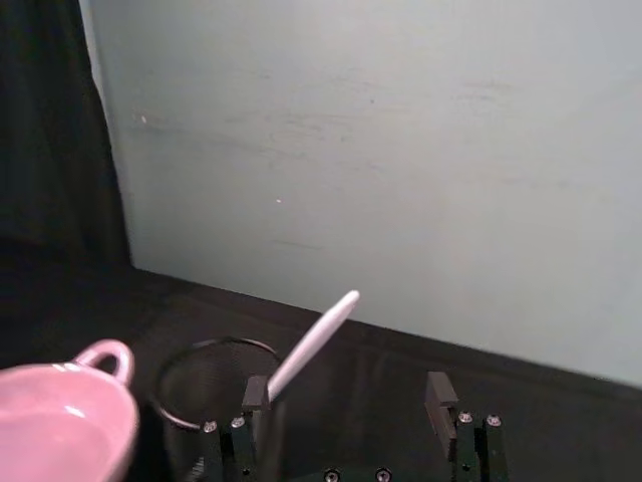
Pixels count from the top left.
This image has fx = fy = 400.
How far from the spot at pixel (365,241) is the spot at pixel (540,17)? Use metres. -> 0.452 m
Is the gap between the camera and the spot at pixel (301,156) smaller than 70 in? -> yes
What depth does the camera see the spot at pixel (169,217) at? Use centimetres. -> 92.6 cm
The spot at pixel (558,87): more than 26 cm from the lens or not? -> yes
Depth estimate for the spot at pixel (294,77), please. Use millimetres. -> 714 mm
